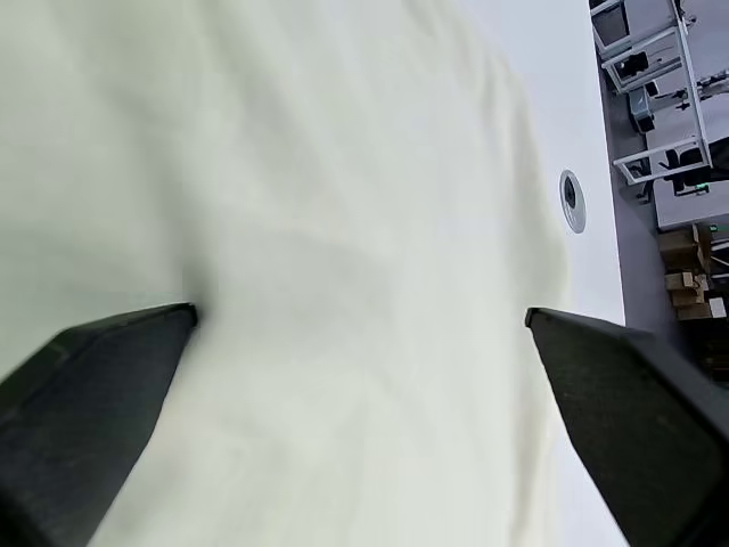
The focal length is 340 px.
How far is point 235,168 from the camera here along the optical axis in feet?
0.35

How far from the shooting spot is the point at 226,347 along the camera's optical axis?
10.2cm

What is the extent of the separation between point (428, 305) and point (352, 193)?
0.06 meters

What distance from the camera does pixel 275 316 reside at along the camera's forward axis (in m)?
0.11

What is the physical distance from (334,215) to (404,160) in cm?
5.7

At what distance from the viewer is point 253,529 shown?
101mm

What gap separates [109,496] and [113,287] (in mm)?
48

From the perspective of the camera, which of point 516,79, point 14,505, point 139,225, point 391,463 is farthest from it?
point 516,79

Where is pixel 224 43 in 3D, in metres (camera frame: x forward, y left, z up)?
(0.109, 0.043, 0.078)

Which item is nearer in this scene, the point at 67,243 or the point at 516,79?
the point at 67,243

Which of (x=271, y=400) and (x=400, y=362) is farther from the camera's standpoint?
(x=400, y=362)

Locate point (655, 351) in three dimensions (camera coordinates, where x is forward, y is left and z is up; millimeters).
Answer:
(59, -50, -10)

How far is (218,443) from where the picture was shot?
0.10 metres

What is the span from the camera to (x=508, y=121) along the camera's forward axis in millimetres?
236

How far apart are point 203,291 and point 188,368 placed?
0.072 ft

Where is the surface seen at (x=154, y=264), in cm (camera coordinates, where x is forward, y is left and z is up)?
(9.4, 5.6, 0.7)

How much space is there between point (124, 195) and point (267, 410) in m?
0.07

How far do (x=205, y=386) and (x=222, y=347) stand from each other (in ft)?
0.04

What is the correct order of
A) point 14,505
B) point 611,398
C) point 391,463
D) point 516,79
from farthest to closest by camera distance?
1. point 516,79
2. point 391,463
3. point 611,398
4. point 14,505

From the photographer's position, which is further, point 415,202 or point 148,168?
point 415,202

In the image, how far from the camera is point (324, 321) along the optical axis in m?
0.12

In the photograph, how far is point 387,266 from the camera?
14.7cm

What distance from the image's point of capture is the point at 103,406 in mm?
63
